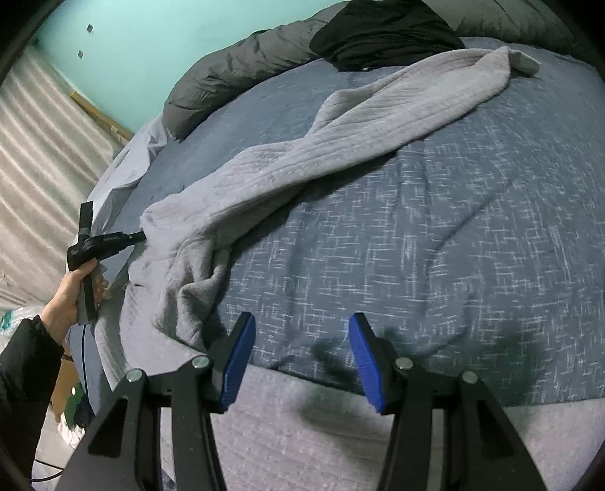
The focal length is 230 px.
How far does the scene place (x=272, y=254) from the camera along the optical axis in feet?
0.726

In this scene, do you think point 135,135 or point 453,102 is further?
point 135,135

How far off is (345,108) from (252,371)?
0.968 ft

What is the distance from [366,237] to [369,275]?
0.033 m

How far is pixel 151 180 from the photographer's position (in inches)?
27.42

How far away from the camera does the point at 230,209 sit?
212 mm

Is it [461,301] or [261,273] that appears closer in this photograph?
[461,301]

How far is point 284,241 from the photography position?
219 mm

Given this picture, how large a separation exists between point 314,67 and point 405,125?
0.484 meters

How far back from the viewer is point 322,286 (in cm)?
18.3

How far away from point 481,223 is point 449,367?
0.110 metres

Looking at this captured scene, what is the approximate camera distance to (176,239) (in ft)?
0.842

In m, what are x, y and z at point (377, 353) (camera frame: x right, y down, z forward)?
(0.029, 0.037, 0.082)

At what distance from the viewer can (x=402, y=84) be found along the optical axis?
24.6cm

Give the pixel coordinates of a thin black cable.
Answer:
(83, 352)

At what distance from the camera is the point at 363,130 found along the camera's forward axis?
0.212 meters

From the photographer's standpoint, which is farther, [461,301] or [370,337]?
[461,301]

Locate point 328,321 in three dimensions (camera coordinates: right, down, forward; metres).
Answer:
(0.019, 0.047, 0.168)
